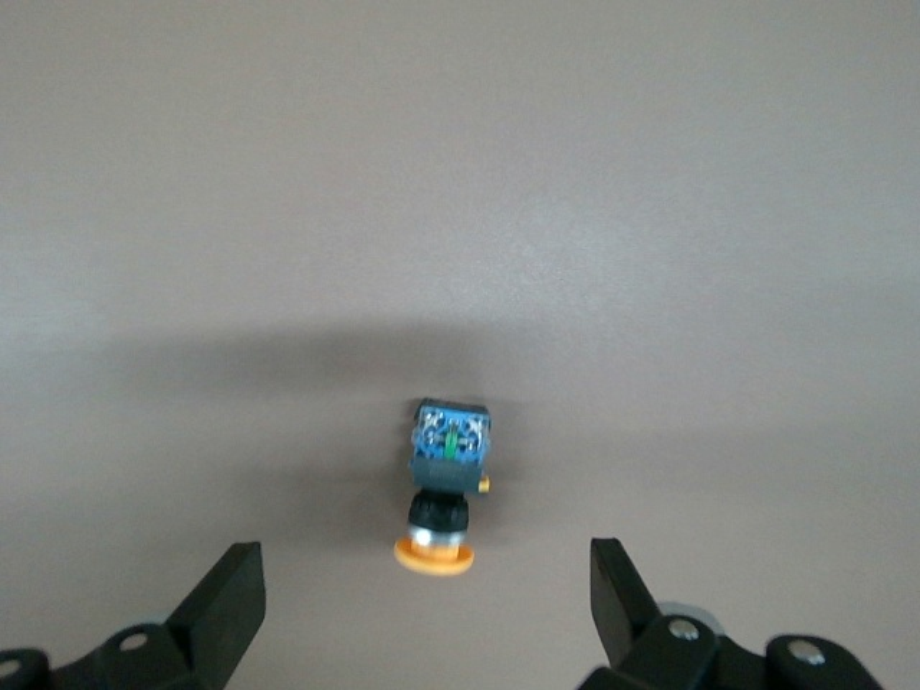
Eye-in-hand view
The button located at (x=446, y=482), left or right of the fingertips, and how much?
That's 4 millimetres to the right.
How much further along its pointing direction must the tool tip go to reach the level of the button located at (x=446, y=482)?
The button located at (x=446, y=482) is 92 millimetres ahead.
